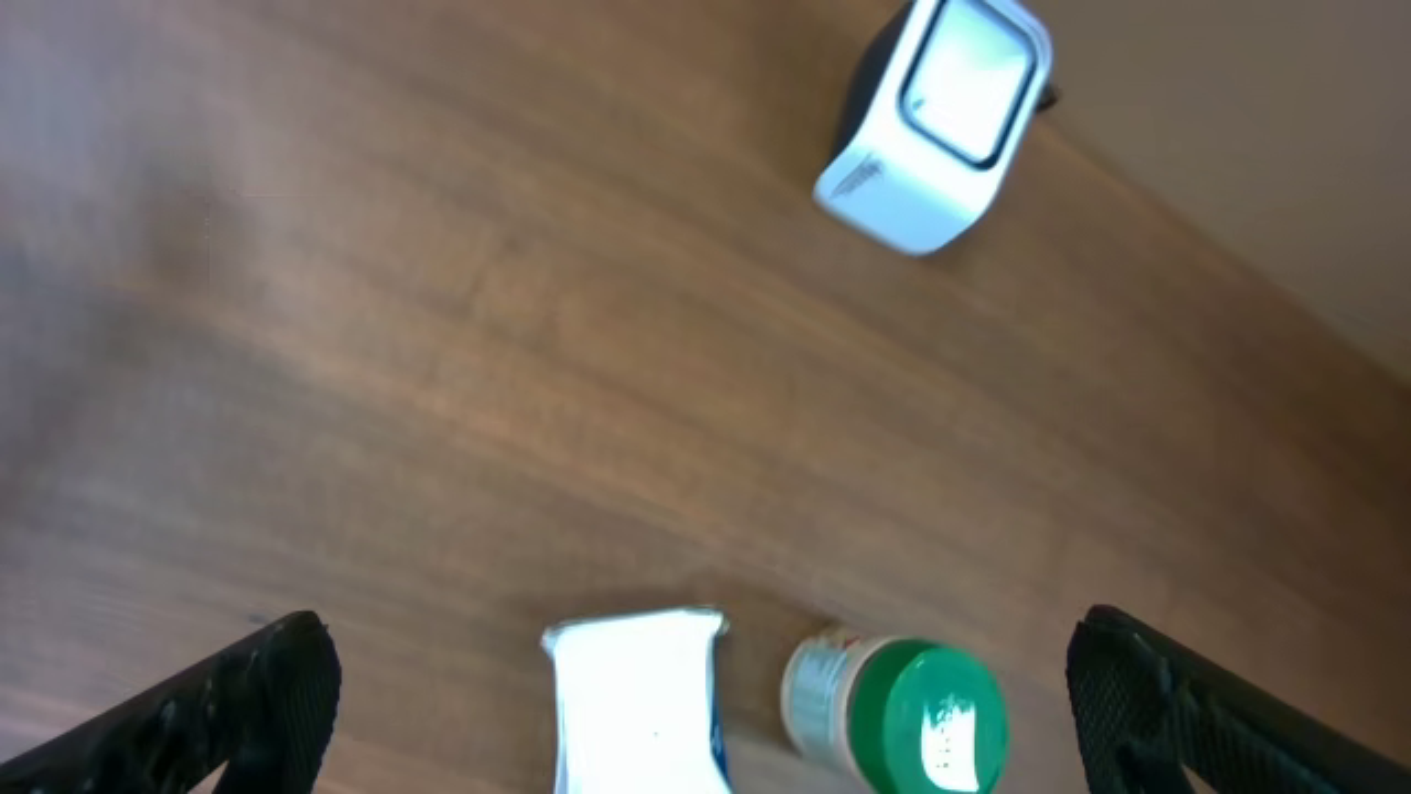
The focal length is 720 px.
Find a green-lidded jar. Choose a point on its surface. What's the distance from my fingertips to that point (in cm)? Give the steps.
Where the fingertips would meet: pixel (699, 652), depth ≈ 9.5 cm
Green-lidded jar: pixel (889, 698), depth ≈ 28.1 cm
Forward = object depth - fingertip depth = 28.1 - 9.5 = 18.6 cm
Right of the fingertips ≈ 7.3 cm
Down from the fingertips ≈ 8.4 cm
Distance = sqrt(forward^2 + right^2 + down^2) = sqrt(18.6^2 + 7.3^2 + 8.4^2) = 21.7 cm
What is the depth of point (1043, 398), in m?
0.470
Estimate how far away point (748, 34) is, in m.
0.429
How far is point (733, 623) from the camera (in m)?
0.350
